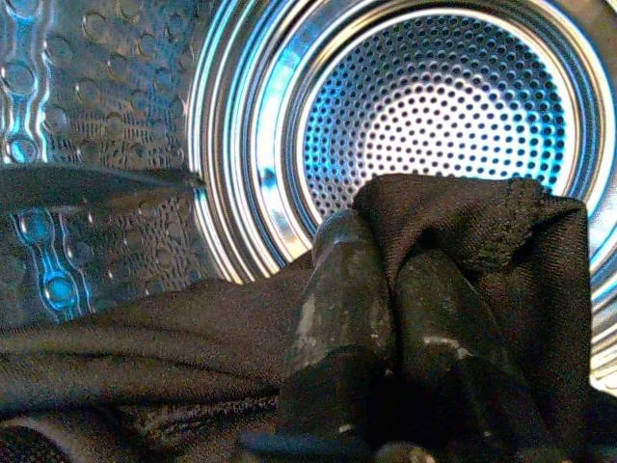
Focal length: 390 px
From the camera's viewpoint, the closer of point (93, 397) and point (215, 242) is point (93, 397).
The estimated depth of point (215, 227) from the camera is five hundred thirty-four millimetres.
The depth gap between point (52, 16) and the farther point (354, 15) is one hundred sixty-three millimetres.
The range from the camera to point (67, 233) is three hundred sixty-three millimetres.
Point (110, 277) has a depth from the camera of four hundred millimetres.
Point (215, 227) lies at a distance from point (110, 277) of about one hundred sixty-two millimetres.
